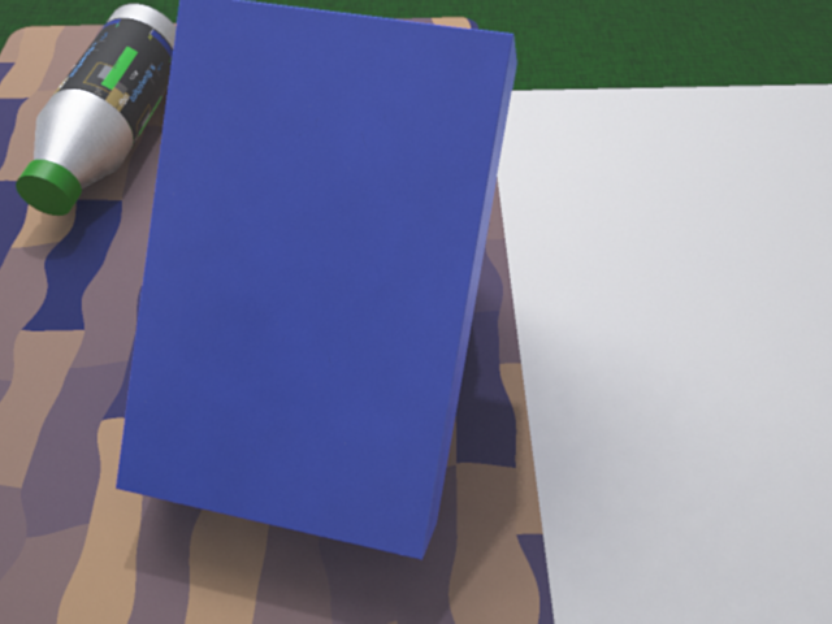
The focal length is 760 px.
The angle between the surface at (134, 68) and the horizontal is 47 degrees.
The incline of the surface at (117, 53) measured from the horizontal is 19 degrees.
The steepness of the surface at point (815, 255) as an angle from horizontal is 0 degrees.
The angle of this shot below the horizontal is 53 degrees.
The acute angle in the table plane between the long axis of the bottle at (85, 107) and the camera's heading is 10 degrees.
